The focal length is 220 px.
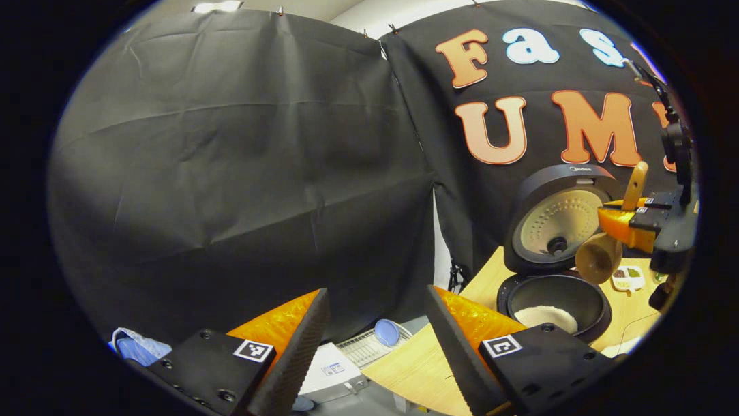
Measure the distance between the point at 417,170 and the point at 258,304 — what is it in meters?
0.939

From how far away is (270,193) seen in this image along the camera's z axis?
553 millimetres

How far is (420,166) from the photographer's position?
106.0cm

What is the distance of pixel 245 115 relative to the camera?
0.478 m

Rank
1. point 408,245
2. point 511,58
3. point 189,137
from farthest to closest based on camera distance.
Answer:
point 408,245
point 511,58
point 189,137

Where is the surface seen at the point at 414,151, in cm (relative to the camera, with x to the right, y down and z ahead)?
(22.3, -32.1, 103.6)

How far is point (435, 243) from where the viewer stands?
1288 millimetres

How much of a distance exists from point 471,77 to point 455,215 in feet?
2.561

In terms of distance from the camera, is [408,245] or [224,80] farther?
[408,245]

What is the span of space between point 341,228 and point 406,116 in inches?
28.69

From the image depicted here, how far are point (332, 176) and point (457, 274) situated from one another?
3.709ft

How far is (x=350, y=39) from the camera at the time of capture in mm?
763

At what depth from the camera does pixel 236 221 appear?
48.2 cm

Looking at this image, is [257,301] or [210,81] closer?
[210,81]

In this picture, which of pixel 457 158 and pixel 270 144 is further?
pixel 457 158

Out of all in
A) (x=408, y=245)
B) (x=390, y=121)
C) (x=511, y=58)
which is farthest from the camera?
(x=408, y=245)

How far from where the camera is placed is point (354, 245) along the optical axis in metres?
0.801

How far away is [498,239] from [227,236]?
107.9cm

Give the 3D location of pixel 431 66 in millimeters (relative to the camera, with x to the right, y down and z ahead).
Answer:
(303, -767, 808)

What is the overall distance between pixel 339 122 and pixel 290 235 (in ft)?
1.568

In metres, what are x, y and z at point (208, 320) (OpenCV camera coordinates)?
(-0.481, 0.394, 0.439)

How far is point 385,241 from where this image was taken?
944mm

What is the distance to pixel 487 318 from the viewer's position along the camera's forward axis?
0.092m
